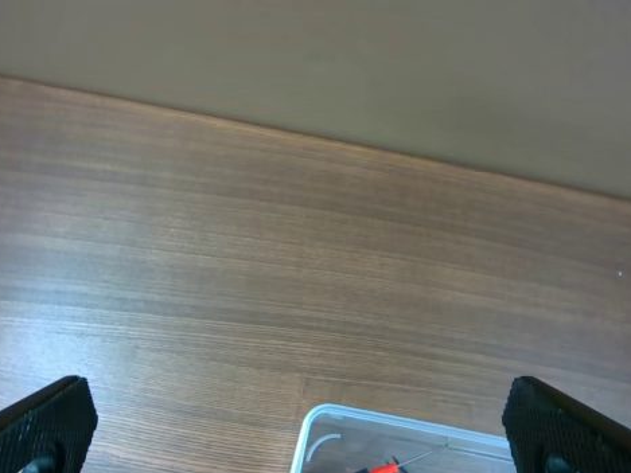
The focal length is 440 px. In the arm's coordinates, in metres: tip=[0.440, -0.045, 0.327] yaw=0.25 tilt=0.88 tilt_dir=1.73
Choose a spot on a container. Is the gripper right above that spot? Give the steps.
Container: at (351, 438)
Going straight down, the gripper lands at: (260, 425)
Error right in the picture ≈ 0.086 m
Error up in the picture ≈ -0.011 m
Picture right, in the arm's axes = (cos(yaw), sin(yaw)) = (cos(0.25), sin(0.25)) = (0.969, 0.247)
Picture up, in the arm's axes = (-sin(yaw), cos(yaw)) = (-0.247, 0.969)
Move = error right × picture right + error up × picture up = 0.086 × (0.969, 0.247) + (-0.011) × (-0.247, 0.969) = (0.086, 0.011) m
Goal = tip + move = (0.440, -0.045) + (0.086, 0.011) = (0.526, -0.034) m
Distance to move = √(0.086² + 0.011²) = 0.087 m
Lined up (within 0.02 m)? 0.087 ≥ 0.02, so no
